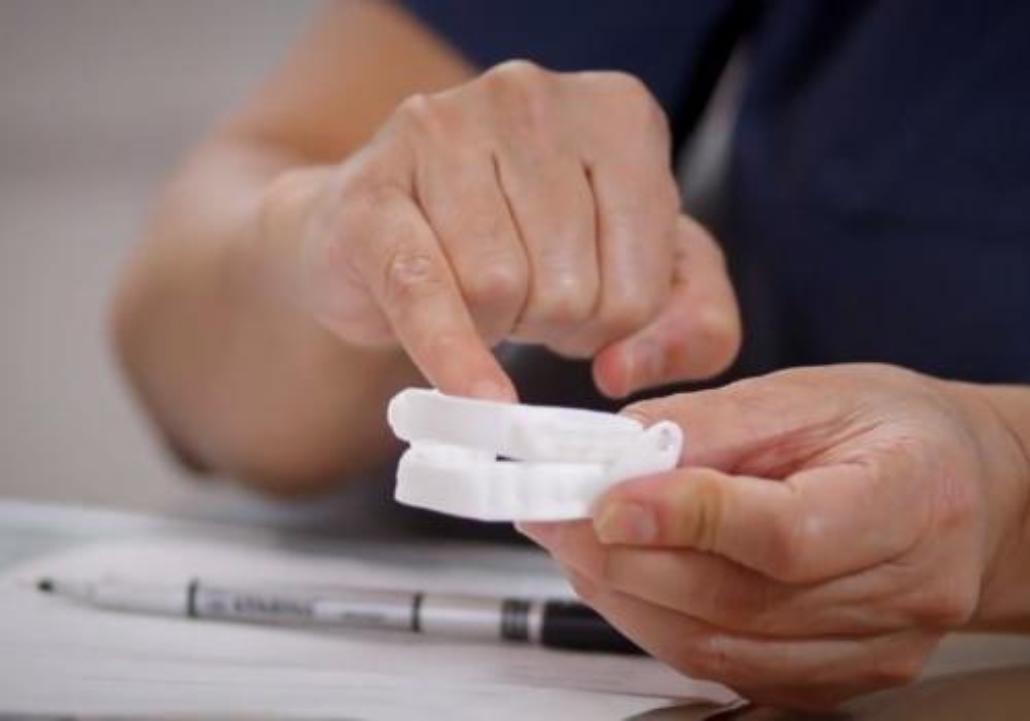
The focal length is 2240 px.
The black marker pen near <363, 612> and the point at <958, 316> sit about 18.5 cm from each other.
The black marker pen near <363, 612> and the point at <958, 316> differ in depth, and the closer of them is the black marker pen near <363, 612>.
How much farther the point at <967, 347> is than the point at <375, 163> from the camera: 11.5 cm.
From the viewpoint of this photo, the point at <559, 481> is 36.0 cm away.
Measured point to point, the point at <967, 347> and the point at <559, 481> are 22.0 cm apart.
